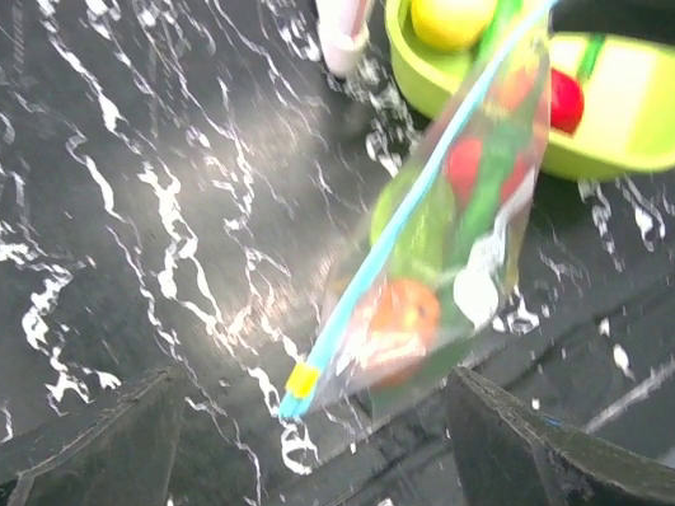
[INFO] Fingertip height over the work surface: 29.3 cm
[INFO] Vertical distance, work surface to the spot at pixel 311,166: 0.0 cm
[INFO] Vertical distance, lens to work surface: 44.2 cm
